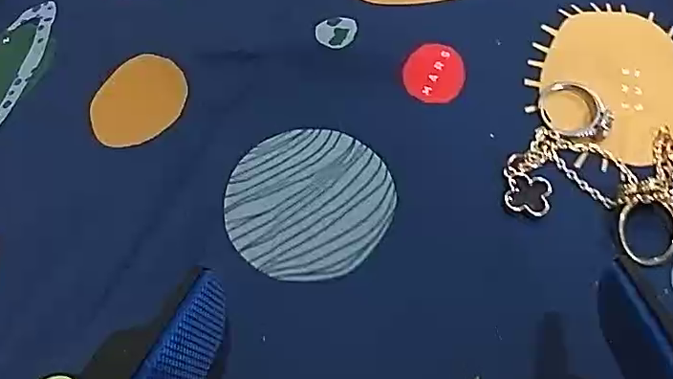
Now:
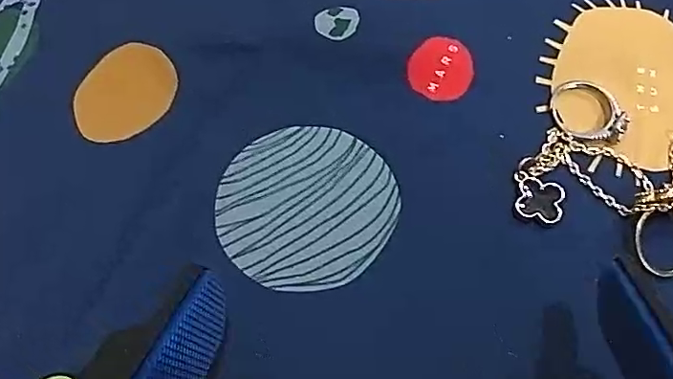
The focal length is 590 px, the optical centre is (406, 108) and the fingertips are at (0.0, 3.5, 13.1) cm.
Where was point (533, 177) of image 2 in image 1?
[521, 172]
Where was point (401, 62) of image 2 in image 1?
[396, 68]
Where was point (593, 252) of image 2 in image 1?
[580, 242]
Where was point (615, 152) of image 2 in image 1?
[600, 149]
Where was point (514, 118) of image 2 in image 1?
[504, 118]
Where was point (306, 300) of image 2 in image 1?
[308, 291]
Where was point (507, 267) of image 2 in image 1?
[498, 259]
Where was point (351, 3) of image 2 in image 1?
[349, 13]
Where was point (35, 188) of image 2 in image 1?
[54, 191]
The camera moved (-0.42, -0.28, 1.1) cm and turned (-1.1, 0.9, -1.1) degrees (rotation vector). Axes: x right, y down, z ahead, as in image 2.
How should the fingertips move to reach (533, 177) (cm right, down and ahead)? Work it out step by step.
Match in image 1: (521, 172)
Lens distortion: small
With the camera's turn undone = (521, 172) rotated by (1.1, -0.9, 1.1) degrees = (510, 162)
Parallax in x = 510 - 533 = -23 px
Pixels from centre = 510 - 406 = 104 px
Depth = (focal length × move right - pixels from centre × move ahead) / parallax = (590 × (-0.42) - 104 × 1.1) / (-23) = (-247.8 - 114.4) / (-23) = -362.2 / (-23) = 15.7 cm
Right of the camera = (x - centre x) × depth / focal length = (533 - 406) × 15.7 / 590 = 3.4 cm
Down from the camera = (y - centre y) × depth / focal length = (177 - 108) × 15.7 / 590 = 1.8 cm
Offset = (right, down, depth) - fingertips = (3.4, 1.8, 15.7) - (0.0, 3.5, 13.1) = (3.4, -1.7, 2.6) cm
Is that point where the fingertips would close? no
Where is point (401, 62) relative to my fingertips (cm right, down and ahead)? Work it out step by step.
Match in image 1: (396, 68)
Lens distortion: small
With the camera's turn undone = (396, 68) rotated by (1.1, -0.9, 1.1) degrees = (388, 56)
Parallax in x = 388 - 401 = -13 px
Pixels from centre = 388 - 406 = -18 px
Depth = (focal length × move right - pixels from centre × move ahead) / parallax = (590 × (-0.42) - (-18) × 1.1) / (-13) = (-247.8 - (-19.8)) / (-13) = -228 / (-13) = 17.5 cm
Right of the camera = (x - centre x) × depth / focal length = (401 - 406) × 17.5 / 590 = -0.1 cm
Down from the camera = (y - centre y) × depth / focal length = (62 - 108) × 17.5 / 590 = -1.4 cm
Offset = (right, down, depth) - fingertips = (-0.1, -1.4, 17.5) - (0.0, 3.5, 13.1) = (-0.1, -4.9, 4.4) cm
Is that point where the fingertips would close? no
